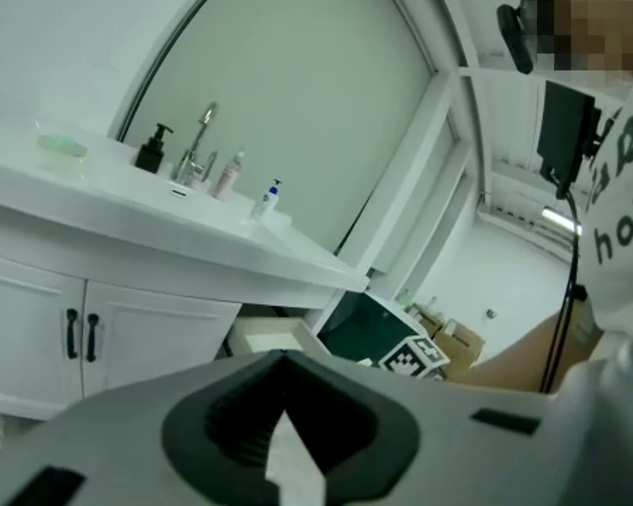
Q1. Range to point (471, 212)? Roughly is fine. Tell me briefly.
A1. Estimated at 312cm.

Q2. Please report the distance between the lens and point (106, 136). Roughly is fine. Tell me briefly.
A2. About 39cm from the camera.

Q3. camera-to-point (305, 226) minus camera-to-point (123, 327)? Roughly is fine. Tell me briefly.
A3. My estimate is 110cm.

Q4. From where this photo was taken, how far away is point (165, 350)? Roughly is fine. Tell me briefly.
A4. I'd estimate 35cm.

Q5. How far does the camera sit from point (255, 195)? Roughly is fine. Tell me briefly.
A5. The depth is 103cm.

Q6. Determine the distance from point (106, 136) to point (123, 327). Roughly is fine. Tell me briefly.
A6. I get 56cm.

Q7. How far is point (456, 157) from me, looking through this camera? Roughly is fine. Tell me briefly.
A7. Roughly 218cm from the viewpoint.

